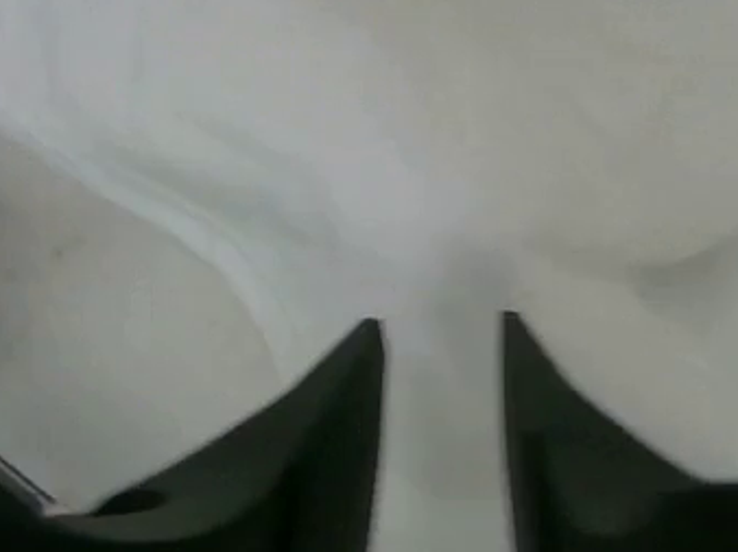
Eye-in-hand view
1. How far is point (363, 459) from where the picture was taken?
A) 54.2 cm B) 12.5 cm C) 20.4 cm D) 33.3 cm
B
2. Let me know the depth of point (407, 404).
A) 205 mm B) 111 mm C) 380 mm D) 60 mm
C
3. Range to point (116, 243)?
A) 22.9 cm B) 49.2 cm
B
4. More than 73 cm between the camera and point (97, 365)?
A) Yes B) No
B
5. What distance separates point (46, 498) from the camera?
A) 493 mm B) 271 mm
A
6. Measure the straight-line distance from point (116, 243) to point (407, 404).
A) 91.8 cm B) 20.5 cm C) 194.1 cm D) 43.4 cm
B
